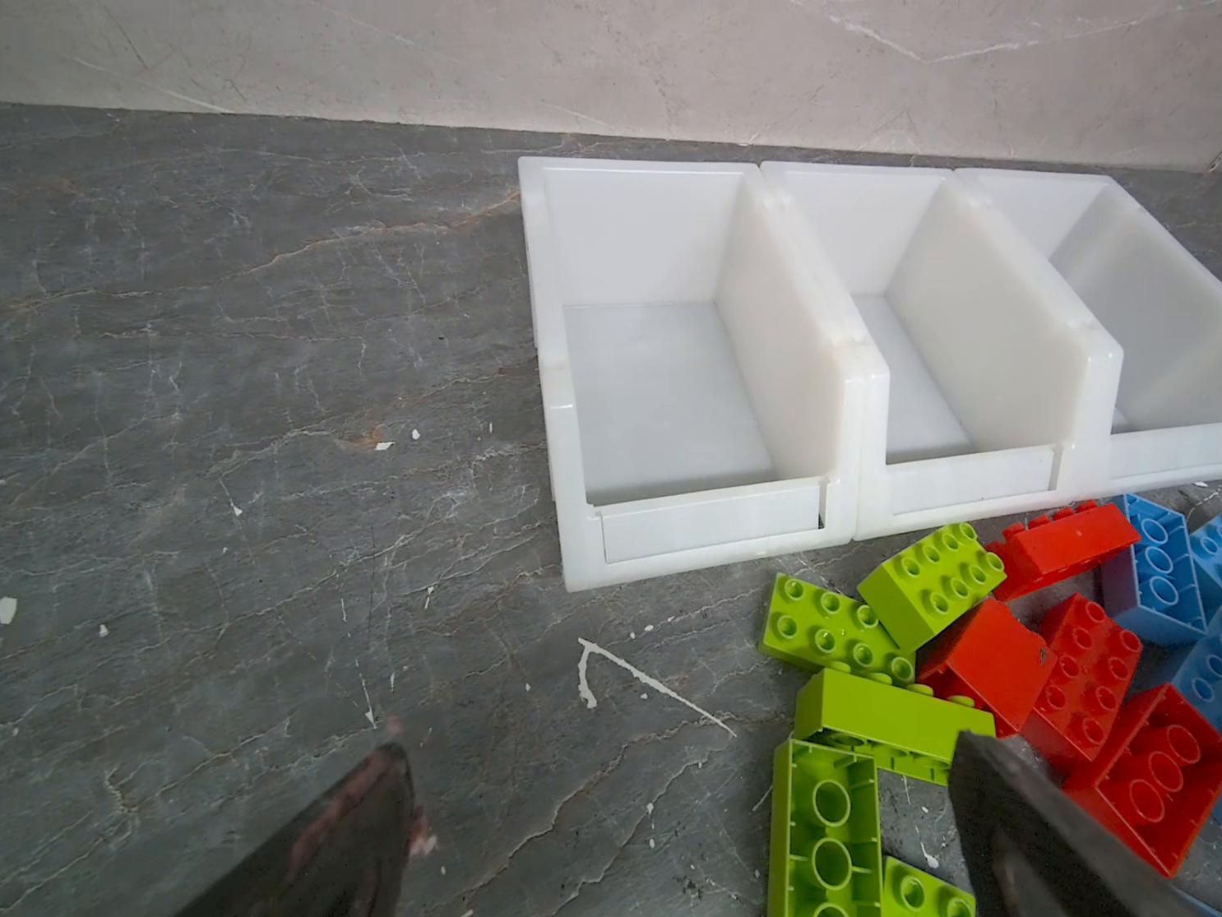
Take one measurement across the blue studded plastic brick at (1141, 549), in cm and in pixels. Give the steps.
Physical span ≈ 7.0 cm
Endpoints: (1131, 495), (1161, 644)
Apparent span = √((1161 - 1131)² + (644 - 495)²) = 152 px
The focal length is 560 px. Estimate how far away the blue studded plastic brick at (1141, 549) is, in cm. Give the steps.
Depth = focal length × physical span / apparent span = 560 × 7.0 / 152 = 25.8 cm
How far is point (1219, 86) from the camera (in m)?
0.557
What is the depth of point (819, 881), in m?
0.173
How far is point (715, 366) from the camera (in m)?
0.318
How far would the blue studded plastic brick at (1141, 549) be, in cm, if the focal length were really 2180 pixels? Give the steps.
Depth = focal length × physical span / apparent span = 2180 × 7.0 / 152 = 100.4 cm
